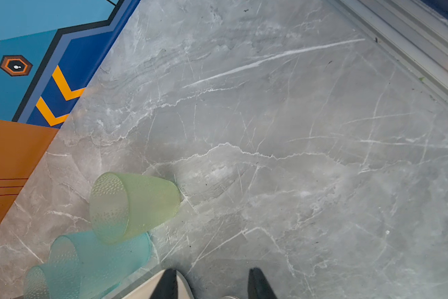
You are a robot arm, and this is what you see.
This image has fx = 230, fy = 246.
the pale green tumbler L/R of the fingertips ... left
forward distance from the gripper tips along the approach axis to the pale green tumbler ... 14.1 cm
